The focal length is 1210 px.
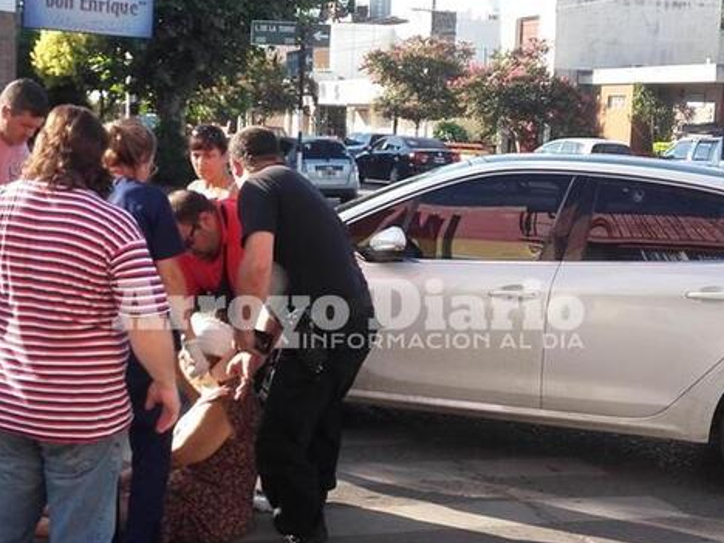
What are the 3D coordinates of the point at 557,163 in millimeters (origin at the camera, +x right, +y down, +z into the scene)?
(1053, -582, 6545)

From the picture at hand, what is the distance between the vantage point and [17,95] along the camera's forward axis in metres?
5.22

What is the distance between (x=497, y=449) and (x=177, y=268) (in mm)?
3184

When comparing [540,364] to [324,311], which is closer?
[324,311]

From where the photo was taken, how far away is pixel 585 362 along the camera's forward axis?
247 inches

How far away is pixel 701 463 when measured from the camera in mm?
7031

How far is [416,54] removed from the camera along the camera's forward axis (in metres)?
47.5

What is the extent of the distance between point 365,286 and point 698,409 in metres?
2.16

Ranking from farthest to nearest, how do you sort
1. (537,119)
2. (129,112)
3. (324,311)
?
(537,119), (129,112), (324,311)

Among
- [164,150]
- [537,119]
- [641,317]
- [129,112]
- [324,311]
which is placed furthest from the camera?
[537,119]

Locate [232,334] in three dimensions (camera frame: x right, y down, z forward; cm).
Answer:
(-53, 26, 499)

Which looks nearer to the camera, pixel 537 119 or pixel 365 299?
pixel 365 299

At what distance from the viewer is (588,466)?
686 cm

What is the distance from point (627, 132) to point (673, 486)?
37354 millimetres

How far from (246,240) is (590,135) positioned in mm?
40168

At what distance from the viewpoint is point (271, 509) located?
18.7 feet

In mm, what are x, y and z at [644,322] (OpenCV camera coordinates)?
(1443, 262, 6191)

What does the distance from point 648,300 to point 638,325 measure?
0.45 feet

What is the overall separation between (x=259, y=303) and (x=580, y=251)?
2.17m

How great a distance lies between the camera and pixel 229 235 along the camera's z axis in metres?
5.37

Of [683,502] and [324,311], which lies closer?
[324,311]

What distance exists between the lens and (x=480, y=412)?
6.50m

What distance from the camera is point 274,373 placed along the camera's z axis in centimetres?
489
